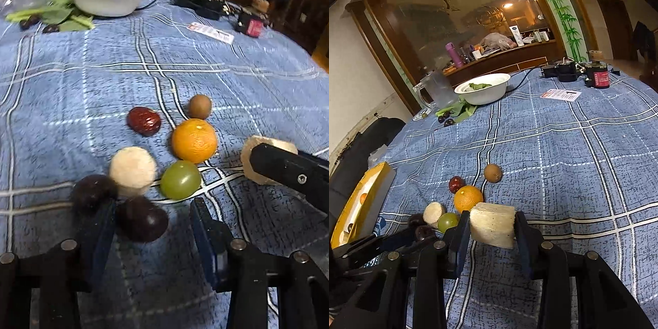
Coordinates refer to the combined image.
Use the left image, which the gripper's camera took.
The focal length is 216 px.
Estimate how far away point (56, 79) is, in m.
0.195
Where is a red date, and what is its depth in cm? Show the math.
Location: (144, 120)
Edge pixels: (128, 112), (159, 129)
Size in the image = sqrt((159 - 128)**2 + (129 - 112)**2) = 35 px
Actual size ~ 2.8 cm
Depth = focal length * actual size / size in the image = 216 * 2.8 / 35 = 17.3 cm
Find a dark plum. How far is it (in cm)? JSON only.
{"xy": [142, 219], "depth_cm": 10.7}
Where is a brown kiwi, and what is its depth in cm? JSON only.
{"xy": [199, 107], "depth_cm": 17.8}
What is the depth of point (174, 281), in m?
0.103
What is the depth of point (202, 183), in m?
0.145
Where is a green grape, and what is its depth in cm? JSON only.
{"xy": [180, 179], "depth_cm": 12.9}
